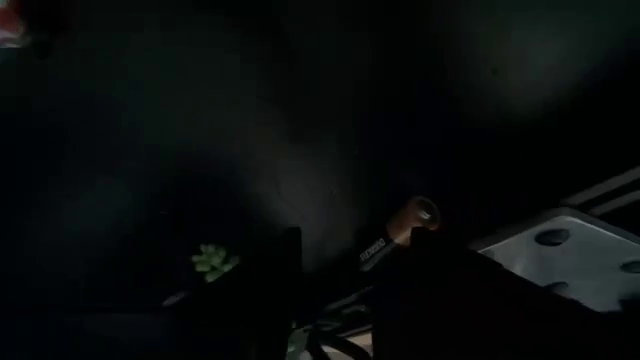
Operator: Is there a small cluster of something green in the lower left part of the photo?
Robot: Yes, a small green cluster is visible there.
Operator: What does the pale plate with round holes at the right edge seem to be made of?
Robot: It seems to be made of metal.
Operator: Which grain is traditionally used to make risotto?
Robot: Short-grain rice, such as arborio
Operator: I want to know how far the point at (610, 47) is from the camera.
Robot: ~0.077 m
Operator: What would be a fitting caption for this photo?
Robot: A dim view from a gripper's camera over a dark surface with a few scattered objects.
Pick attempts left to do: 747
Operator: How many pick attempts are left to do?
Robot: There are 747 pick attempts left to do.
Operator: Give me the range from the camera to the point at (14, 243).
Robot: ~0.158 m
